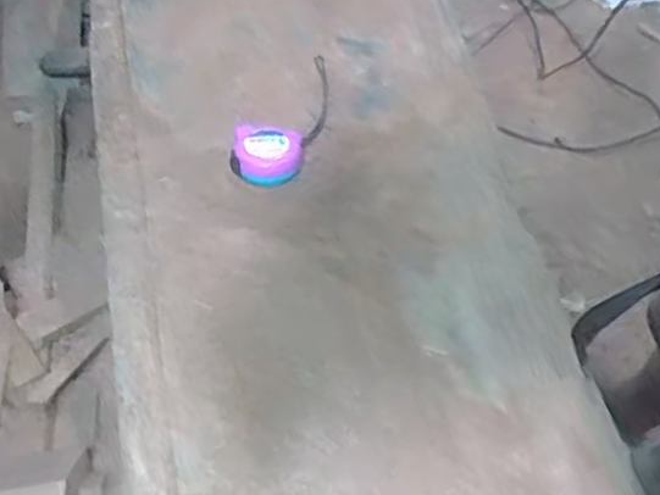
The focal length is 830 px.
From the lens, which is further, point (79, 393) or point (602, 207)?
point (602, 207)

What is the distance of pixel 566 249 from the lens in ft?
5.155

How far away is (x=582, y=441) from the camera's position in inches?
27.97

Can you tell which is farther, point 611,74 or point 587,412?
point 611,74

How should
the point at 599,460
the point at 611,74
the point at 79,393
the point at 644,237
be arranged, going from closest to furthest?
the point at 599,460
the point at 79,393
the point at 644,237
the point at 611,74

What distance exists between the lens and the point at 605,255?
5.135 feet

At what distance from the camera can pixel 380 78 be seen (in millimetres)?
904

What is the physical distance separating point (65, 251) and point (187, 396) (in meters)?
0.441

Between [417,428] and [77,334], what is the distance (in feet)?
1.538

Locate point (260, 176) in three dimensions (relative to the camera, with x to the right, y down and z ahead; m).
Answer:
(-0.069, -0.072, 0.810)

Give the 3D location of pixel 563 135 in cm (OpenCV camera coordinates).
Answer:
(48.2, -23.4, 170.2)

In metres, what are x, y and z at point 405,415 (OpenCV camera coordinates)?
(0.065, 0.142, 0.718)

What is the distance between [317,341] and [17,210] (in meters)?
1.262

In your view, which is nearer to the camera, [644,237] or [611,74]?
[644,237]

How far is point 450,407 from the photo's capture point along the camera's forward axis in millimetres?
725

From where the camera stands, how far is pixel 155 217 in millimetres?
805

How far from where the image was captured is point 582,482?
0.691 meters

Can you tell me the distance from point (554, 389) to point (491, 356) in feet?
0.199

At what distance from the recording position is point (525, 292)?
781 mm

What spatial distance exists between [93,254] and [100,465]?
0.310 m

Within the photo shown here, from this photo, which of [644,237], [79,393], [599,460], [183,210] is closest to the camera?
[599,460]

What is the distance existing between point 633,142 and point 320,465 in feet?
4.182

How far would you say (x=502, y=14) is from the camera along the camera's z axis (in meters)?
1.956
